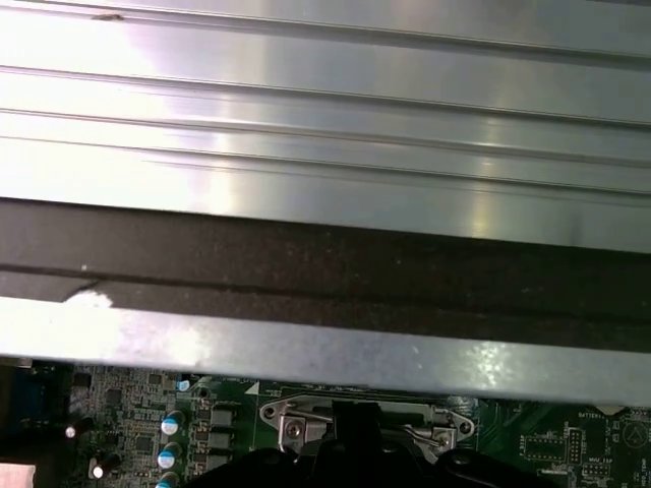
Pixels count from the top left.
Prompt: Tell me how far into the scene the spot at pixel (247, 167) sits, measured from the camera. I need it in cm. Answer in a sentence.
Response: The distance between the camera and the spot at pixel (247, 167) comes out to 22 cm.

Prompt: Tell me how far into the scene the spot at pixel (399, 290) sits, measured from the camera. I need it in cm. Answer in a sentence.
Response: The distance between the camera and the spot at pixel (399, 290) comes out to 5 cm.

Prompt: Tell me how far into the scene the spot at pixel (148, 407) sits, measured from the camera. I need it in cm. Answer in a sentence.
Response: The distance between the camera and the spot at pixel (148, 407) comes out to 19 cm.

Prompt: Tell me how far into the scene the spot at pixel (539, 89) sits, measured from the camera. I need it in cm. Answer in a sentence.
Response: The distance between the camera and the spot at pixel (539, 89) comes out to 22 cm.

Prompt: Tell me how far into the scene the spot at pixel (151, 94) sits, measured from the camera. I need it in cm. Answer in a sentence.
Response: The distance between the camera and the spot at pixel (151, 94) comes out to 22 cm.

Prompt: Tell me how far into the scene the spot at pixel (468, 50) sits, measured from the camera. I need it in cm. Answer in a sentence.
Response: The distance between the camera and the spot at pixel (468, 50) comes out to 22 cm.

Prompt: If I'm looking through this camera, how far away is the spot at pixel (158, 25)? I need it in cm. Answer in a sentence.
Response: The distance from the camera to the spot at pixel (158, 25) is 22 cm.

Prompt: Taking depth into account, what's the distance between the spot at pixel (247, 167) and the spot at pixel (539, 89)? I need it in cm. Answer in a sentence.
Response: The real-world distance between the spot at pixel (247, 167) and the spot at pixel (539, 89) is approximately 17 cm.

